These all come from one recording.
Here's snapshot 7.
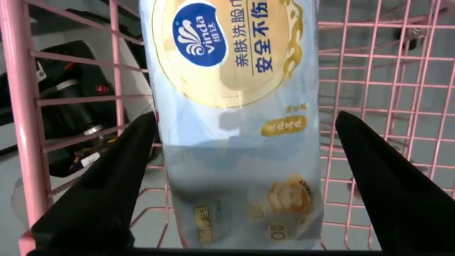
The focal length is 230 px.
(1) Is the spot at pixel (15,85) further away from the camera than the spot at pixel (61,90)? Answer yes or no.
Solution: no
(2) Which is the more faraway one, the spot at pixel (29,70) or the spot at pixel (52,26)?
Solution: the spot at pixel (52,26)
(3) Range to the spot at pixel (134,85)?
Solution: 62.2 cm
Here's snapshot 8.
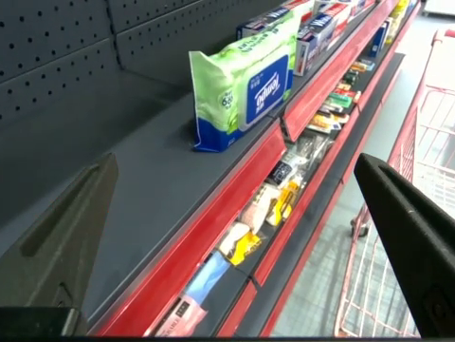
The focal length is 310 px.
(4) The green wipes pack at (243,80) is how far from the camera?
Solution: 32.2 cm
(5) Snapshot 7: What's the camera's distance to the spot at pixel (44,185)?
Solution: 10.6 cm
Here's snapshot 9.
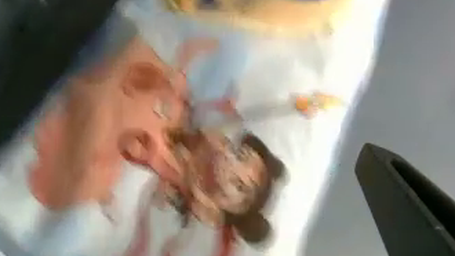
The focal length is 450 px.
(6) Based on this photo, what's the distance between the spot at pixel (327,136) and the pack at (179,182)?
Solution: 3.5 cm
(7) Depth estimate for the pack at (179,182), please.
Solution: 9.5 cm
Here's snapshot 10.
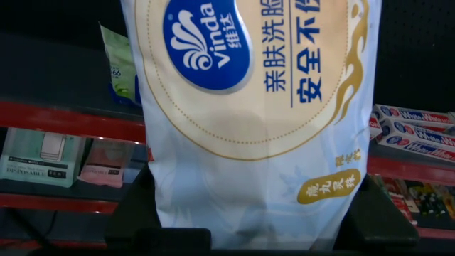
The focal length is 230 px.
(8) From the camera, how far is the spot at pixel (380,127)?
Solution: 43.2 cm
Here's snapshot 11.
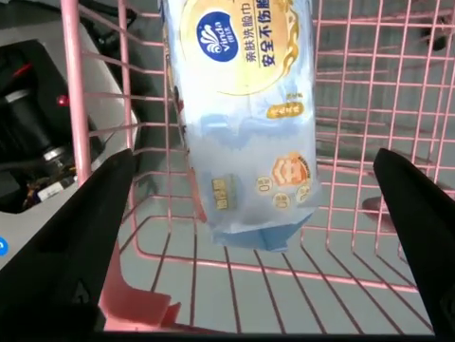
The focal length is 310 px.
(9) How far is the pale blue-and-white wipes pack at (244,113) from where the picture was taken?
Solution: 16.5 cm
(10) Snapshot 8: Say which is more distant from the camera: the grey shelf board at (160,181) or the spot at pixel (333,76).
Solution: the spot at pixel (333,76)
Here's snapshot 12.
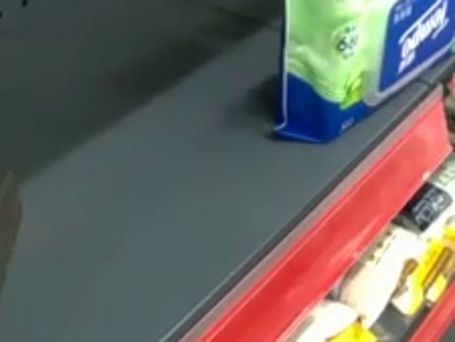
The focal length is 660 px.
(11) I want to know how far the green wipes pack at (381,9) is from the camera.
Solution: 36.2 cm
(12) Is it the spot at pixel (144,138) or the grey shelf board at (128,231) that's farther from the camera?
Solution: the spot at pixel (144,138)
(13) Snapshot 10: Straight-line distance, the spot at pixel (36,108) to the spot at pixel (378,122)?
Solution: 56.0 cm
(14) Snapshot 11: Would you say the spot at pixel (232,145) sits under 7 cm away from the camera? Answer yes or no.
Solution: no
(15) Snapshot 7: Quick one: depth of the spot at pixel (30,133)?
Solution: 10.0 cm
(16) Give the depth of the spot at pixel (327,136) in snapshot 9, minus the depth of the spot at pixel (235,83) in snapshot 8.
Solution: -20.8 cm
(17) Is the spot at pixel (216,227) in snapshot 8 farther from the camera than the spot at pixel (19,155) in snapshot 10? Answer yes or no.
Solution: no
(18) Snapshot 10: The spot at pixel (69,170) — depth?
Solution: 63.4 cm
